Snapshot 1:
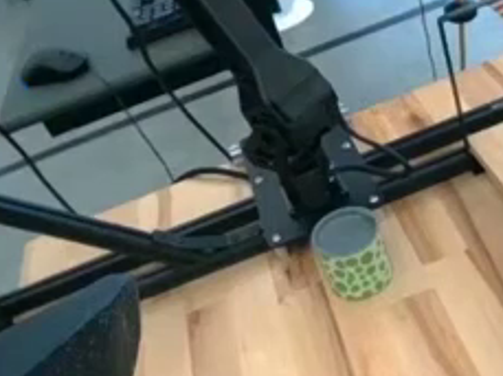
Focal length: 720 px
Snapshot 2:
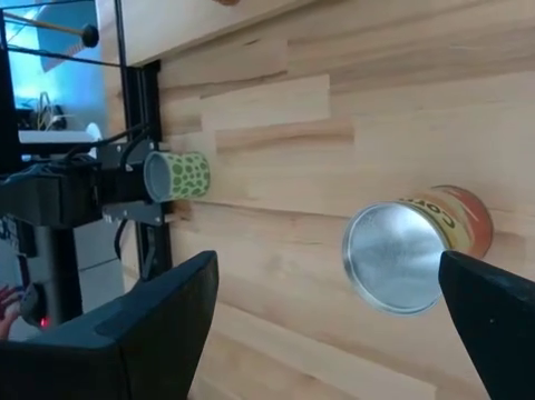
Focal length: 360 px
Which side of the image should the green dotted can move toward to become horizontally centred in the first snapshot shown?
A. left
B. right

A

